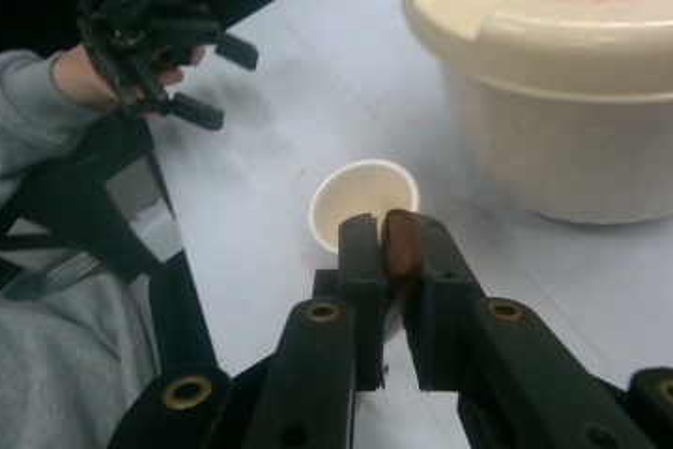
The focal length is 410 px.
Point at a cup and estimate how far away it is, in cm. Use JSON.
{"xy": [371, 188], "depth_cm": 25.2}
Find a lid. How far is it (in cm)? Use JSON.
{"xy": [591, 51], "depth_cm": 12.7}
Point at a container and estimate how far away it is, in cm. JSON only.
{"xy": [597, 86], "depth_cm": 13.4}
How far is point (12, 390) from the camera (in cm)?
31.7
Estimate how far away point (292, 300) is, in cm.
28.9
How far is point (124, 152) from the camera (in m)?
0.462
